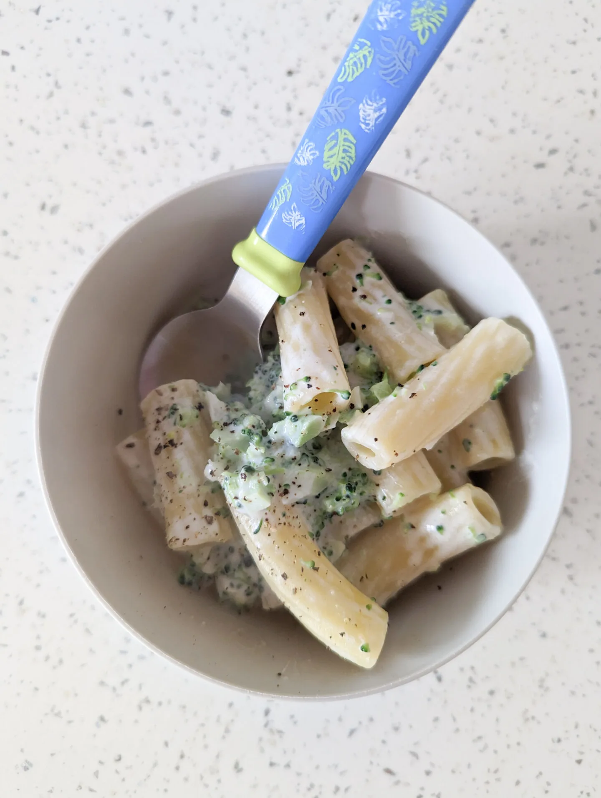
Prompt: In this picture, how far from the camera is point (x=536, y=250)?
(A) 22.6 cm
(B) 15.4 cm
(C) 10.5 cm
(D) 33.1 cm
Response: A

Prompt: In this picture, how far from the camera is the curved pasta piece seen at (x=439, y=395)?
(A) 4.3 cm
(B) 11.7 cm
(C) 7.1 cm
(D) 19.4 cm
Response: D

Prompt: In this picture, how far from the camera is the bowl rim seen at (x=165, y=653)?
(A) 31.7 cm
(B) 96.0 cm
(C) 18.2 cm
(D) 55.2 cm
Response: C

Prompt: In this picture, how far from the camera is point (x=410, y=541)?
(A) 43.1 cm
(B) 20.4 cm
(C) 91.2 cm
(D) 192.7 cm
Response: B

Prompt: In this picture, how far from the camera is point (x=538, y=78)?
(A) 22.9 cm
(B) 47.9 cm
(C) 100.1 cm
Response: A

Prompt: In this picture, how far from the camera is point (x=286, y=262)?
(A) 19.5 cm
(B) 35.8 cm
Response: A

